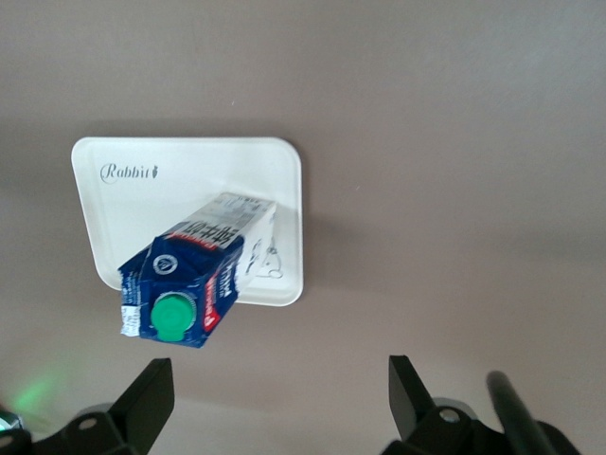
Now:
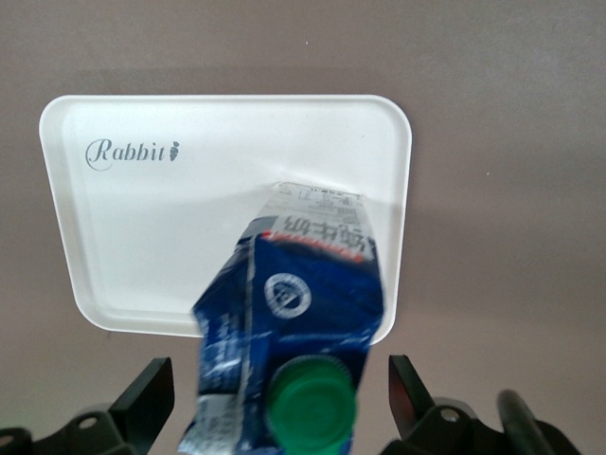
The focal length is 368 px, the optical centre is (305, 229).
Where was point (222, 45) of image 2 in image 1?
[180, 105]
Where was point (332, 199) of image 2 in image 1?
[247, 206]
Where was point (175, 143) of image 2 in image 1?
[155, 166]
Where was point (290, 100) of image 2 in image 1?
[224, 140]
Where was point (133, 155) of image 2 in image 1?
[129, 174]
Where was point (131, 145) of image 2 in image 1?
[128, 167]
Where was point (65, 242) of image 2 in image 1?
[89, 230]
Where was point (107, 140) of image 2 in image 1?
[113, 164]
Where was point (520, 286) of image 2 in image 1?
[389, 267]
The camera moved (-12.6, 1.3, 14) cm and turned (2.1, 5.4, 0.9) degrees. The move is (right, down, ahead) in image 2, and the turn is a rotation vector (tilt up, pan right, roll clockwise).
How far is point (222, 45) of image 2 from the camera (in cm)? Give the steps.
Match in image 1: (180, 105)
Lens distortion: small
Without the rotation = (180, 105) rotated by (-2.1, -5.4, -0.9) degrees = (140, 118)
Disparity in x = 140 - 222 = -82 px
Pixels from centre = 140 - 305 = -165 px
Depth = (focal length * move right - pixels from centre * move ahead) / disparity = (368 * (-12.6) - (-165) * 14) / (-82) = (-4636.8 - (-2310)) / (-82) = -2326.8 / (-82) = 28.4 cm
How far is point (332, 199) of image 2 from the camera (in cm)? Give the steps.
Match in image 1: (247, 206)
Lens distortion: small
Without the rotation = (247, 206) rotated by (-2.1, -5.4, -0.9) degrees = (211, 220)
Disparity in x = 211 - 332 = -121 px
Pixels from centre = 211 - 305 = -94 px
Depth = (focal length * move right - pixels from centre * move ahead) / disparity = (368 * (-12.6) - (-94) * 14) / (-121) = (-4636.8 - (-1316)) / (-121) = -3320.8 / (-121) = 27.4 cm
